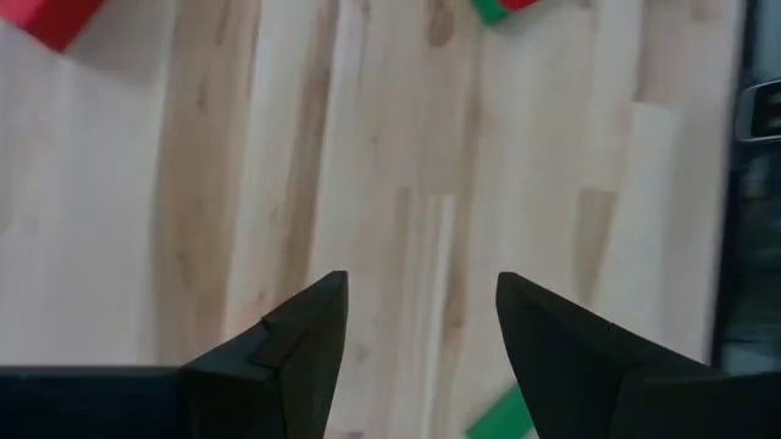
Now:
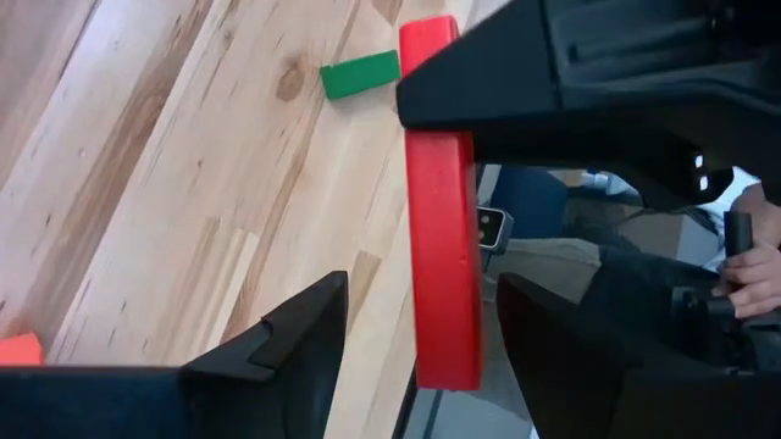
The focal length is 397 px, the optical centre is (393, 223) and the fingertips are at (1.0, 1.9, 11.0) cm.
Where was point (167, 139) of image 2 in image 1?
[340, 122]
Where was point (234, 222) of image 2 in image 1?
[425, 188]
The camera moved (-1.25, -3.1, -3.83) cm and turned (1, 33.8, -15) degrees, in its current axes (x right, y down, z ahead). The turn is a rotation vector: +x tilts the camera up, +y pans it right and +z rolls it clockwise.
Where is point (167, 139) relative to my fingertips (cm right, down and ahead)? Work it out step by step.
Same point in image 1: (340, 122)
Lens distortion: small
Without the rotation = (340, 122) rotated by (-1, -33.8, 15) degrees = (89, 52)
Parallax in y = 52 − 139 = -87 px
Pixels from centre = 52 − 223 = -171 px
Depth = (focal length × move down − pixels from centre × move ahead) ÷ parallax = (397 × (-3.1) − (-171) × (-3.83)) ÷ (-87) = (-1230.7 − 654.93) ÷ (-87) = -1885.63 ÷ (-87) = 21.7 cm
Right of the camera = (x − centre x) × depth ÷ focal length = (167 − 393) × 21.7 ÷ 397 = -12.4 cm
Down from the camera = (y − centre y) × depth ÷ focal length = (139 − 223) × 21.7 ÷ 397 = -4.6 cm
Offset = (right, down, depth) − fingertips = (-12.4, -4.6, 21.7) − (1.0, 1.9, 11.0) = (-13.4, -6.5, 10.7) cm
Between the fingers? no
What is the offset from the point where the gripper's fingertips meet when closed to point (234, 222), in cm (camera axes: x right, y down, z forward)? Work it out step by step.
Same point in image 1: (425, 188)
Lens distortion: small
Without the rotation = (425, 188) rotated by (-1, -33.8, 15) degrees = (183, 168)
Parallax in y = 168 − 222 = -54 px
Pixels from centre = 168 − 223 = -55 px
Depth = (focal length × move down − pixels from centre × move ahead) ÷ parallax = (397 × (-3.1) − (-55) × (-3.83)) ÷ (-54) = (-1230.7 − 210.65) ÷ (-54) = -1441.35 ÷ (-54) = 26.7 cm
Right of the camera = (x − centre x) × depth ÷ focal length = (234 − 393) × 26.7 ÷ 397 = -10.7 cm
Down from the camera = (y − centre y) × depth ÷ focal length = (222 − 223) × 26.7 ÷ 397 = -0.1 cm
Offset = (right, down, depth) − fingertips = (-10.7, -0.1, 26.7) − (1.0, 1.9, 11.0) = (-11.7, -2.0, 15.7) cm
Between the fingers? no
